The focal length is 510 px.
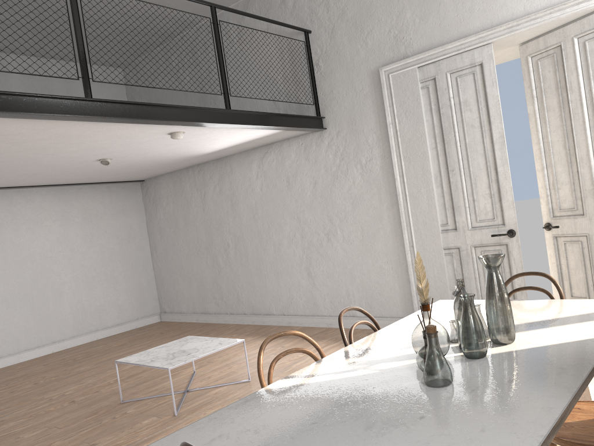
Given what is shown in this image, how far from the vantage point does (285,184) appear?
22.3 ft

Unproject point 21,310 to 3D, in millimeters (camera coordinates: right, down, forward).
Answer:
(-3926, 1182, 7338)

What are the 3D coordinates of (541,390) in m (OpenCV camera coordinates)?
(0.79, 0.53, 1.67)

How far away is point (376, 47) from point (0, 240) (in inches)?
224

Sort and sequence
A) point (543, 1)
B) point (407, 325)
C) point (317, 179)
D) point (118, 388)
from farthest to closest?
point (317, 179)
point (118, 388)
point (543, 1)
point (407, 325)

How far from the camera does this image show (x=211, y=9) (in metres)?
5.06

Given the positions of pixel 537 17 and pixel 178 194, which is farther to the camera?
pixel 178 194

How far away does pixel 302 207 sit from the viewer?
6636 millimetres

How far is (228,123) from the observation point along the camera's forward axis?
503 cm

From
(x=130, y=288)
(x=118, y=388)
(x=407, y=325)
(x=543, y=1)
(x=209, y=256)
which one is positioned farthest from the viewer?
(x=130, y=288)

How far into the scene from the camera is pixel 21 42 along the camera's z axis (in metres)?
7.21

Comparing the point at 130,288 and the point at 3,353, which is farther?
the point at 130,288

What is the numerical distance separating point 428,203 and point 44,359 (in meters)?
5.63

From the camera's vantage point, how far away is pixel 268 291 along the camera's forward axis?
7.21 metres

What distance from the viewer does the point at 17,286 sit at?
733 centimetres

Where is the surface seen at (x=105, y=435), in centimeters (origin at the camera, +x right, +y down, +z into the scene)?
(-147, 161, 397)

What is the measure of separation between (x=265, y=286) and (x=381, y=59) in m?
3.38

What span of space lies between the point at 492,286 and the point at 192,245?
257 inches

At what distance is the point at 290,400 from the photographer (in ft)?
6.27

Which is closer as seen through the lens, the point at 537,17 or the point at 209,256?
the point at 537,17

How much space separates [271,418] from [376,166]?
4413mm

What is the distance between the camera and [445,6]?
5.13m

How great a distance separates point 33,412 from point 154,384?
110 centimetres
